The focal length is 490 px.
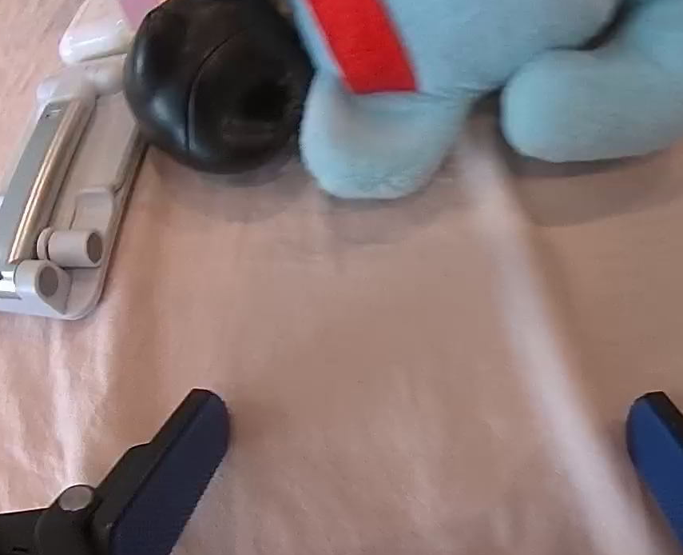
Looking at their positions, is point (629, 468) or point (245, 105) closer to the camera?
point (629, 468)

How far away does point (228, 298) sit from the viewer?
0.143m

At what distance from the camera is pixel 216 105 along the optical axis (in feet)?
0.417

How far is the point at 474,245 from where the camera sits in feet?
0.441

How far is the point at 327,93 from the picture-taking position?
0.127 metres

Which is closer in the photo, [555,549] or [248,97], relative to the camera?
[555,549]

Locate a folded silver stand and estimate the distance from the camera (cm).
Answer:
(37, 211), 13.9 cm

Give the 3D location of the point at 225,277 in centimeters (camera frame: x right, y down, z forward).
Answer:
(-3.5, 0.0, 14.5)

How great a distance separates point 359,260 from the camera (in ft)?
0.458

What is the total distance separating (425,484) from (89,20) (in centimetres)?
21.5

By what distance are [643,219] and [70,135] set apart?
0.640 ft

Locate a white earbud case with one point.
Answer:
[89,35]

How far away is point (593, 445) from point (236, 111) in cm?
12.9

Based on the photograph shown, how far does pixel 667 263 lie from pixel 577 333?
0.125 ft

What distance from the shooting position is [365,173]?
0.126 meters

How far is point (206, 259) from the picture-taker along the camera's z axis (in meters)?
0.149

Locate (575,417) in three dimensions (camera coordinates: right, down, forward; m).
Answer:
(0.058, 0.036, 0.111)

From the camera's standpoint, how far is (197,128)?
5.02 inches
